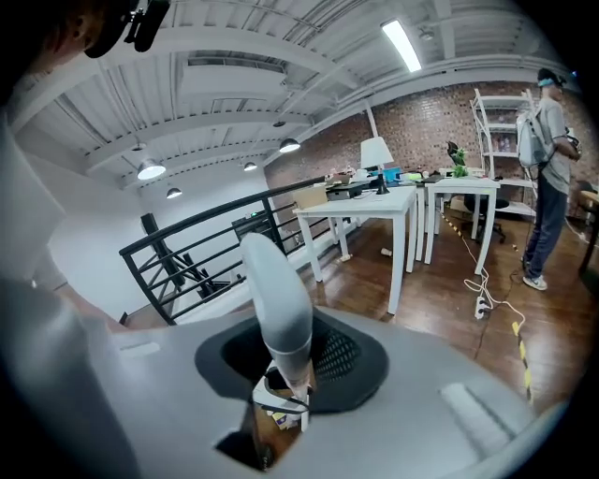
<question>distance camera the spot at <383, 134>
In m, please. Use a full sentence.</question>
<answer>Along the camera's viewing axis, the spot at <383, 134> is 2.489 meters out.</answer>
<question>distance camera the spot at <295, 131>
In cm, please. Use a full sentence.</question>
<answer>The spot at <295, 131> appears at a camera distance of 442.5 centimeters.</answer>
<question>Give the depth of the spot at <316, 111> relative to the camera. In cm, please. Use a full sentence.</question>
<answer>The range from the camera to the spot at <316, 111> is 336.9 centimeters.</answer>
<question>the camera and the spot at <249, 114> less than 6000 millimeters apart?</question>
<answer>yep</answer>
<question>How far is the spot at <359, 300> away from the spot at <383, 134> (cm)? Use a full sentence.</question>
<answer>Going straight from the spot at <359, 300> to the spot at <383, 134> covers 348.3 centimeters.</answer>
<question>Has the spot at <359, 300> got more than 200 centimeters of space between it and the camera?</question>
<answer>nope</answer>
